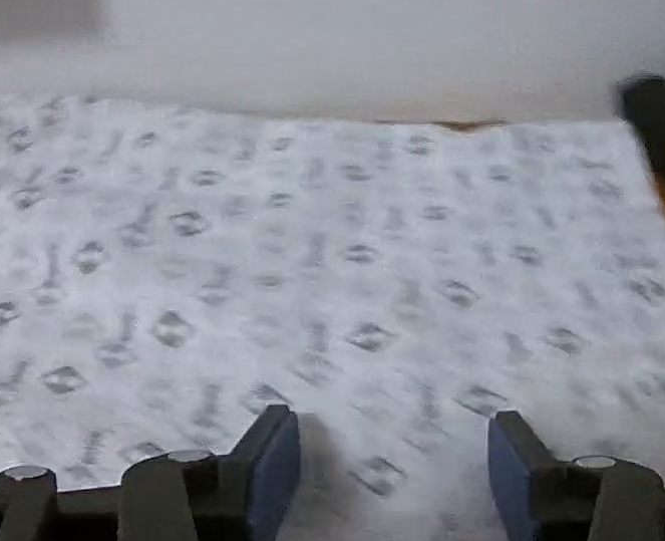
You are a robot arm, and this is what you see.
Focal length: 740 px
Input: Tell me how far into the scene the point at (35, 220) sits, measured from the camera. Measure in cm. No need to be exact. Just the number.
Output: 24
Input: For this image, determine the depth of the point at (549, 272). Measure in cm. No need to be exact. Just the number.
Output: 22
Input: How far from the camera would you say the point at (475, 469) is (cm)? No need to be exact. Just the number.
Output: 14
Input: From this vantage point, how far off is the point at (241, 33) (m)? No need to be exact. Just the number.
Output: 0.28
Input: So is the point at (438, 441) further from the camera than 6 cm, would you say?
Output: Yes
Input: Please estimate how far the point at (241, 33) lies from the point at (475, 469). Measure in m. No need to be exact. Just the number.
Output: 0.20
